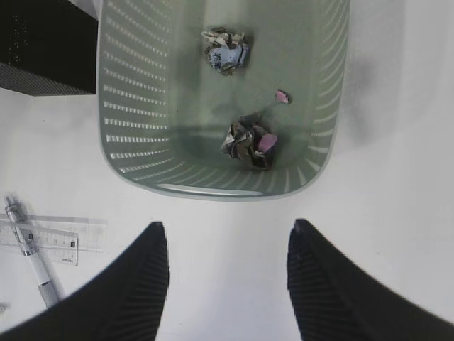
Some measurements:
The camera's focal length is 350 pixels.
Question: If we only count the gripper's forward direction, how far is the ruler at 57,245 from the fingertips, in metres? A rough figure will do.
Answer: 0.18 m.

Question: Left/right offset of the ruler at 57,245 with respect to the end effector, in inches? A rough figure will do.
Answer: Left: 6 in.

